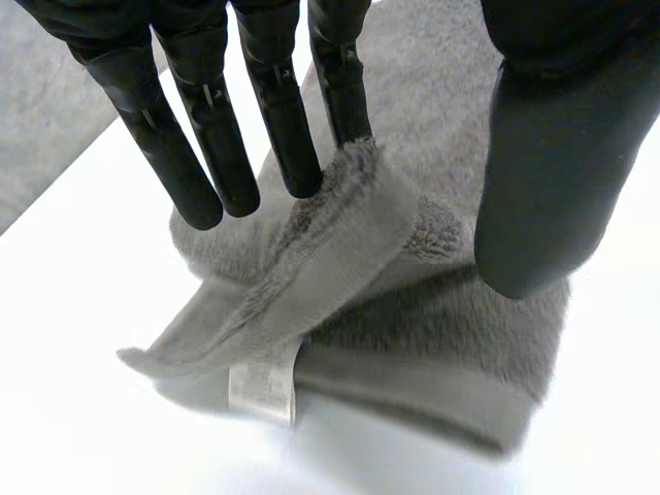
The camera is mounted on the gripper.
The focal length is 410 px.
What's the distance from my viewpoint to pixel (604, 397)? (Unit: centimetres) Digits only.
20.9
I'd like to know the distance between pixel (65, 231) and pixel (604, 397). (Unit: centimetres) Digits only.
49.8
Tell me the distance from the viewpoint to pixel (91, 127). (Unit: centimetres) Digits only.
59.8
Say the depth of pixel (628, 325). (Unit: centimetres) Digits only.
22.6
